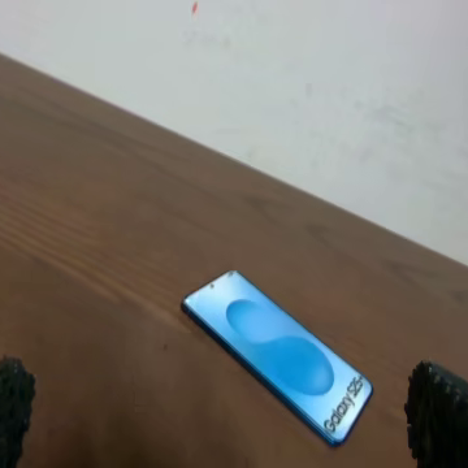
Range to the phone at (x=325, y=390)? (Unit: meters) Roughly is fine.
0.32 meters
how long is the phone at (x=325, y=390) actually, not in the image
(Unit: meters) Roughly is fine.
0.16 meters
